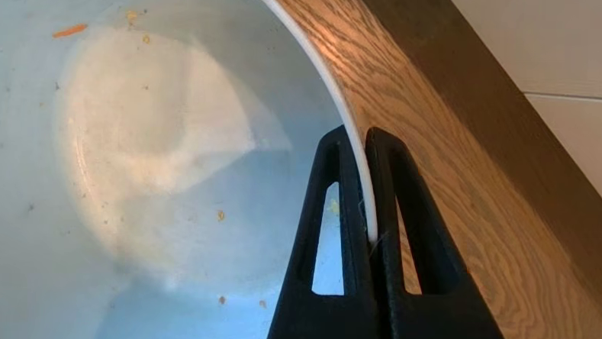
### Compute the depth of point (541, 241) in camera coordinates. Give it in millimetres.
728 mm

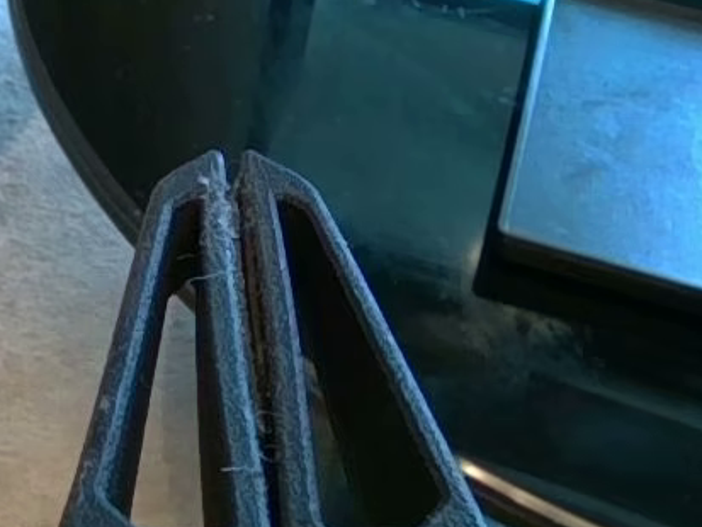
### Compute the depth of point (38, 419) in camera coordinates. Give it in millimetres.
920 mm

